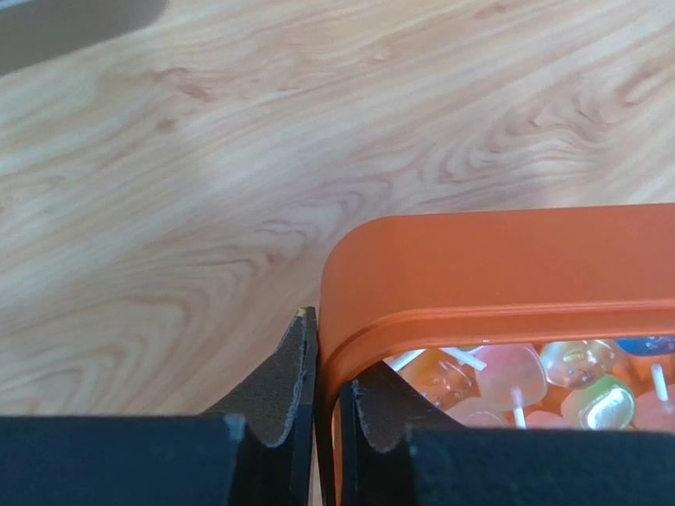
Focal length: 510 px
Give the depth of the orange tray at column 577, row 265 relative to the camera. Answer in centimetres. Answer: 10.6 centimetres from the camera.
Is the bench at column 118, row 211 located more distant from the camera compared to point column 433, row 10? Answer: no
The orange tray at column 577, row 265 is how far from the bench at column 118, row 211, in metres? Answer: My estimate is 0.176 metres.
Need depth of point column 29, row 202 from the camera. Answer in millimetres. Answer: Close to 197 millimetres.
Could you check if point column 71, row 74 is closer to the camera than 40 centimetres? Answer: yes
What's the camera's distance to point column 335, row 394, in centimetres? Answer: That's 9.3 centimetres.
